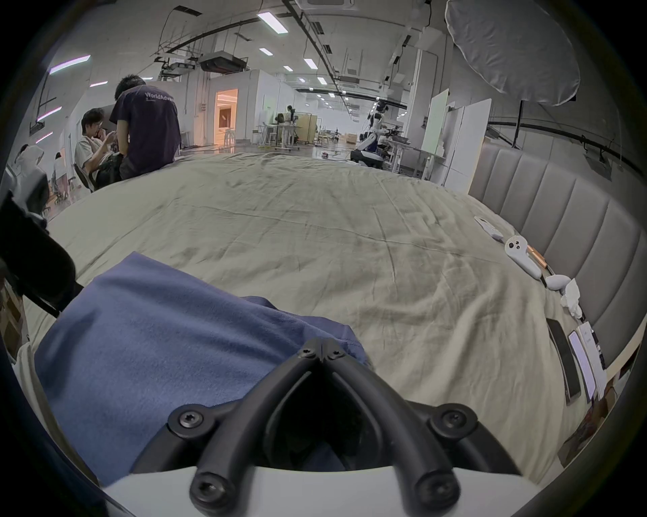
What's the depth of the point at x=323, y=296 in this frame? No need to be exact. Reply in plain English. Its depth is about 190 mm.
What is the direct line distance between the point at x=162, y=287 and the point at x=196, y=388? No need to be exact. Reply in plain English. Straight line: 101 mm.
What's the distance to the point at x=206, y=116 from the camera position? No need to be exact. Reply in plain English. Approximately 4995 mm.
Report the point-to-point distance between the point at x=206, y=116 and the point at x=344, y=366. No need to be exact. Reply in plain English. 8586 mm or so.
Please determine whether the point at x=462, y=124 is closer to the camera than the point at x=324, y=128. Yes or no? yes
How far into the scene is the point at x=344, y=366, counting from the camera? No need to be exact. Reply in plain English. 72 mm from the camera.
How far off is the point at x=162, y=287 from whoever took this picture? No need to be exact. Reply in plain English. 136 mm, roughly.
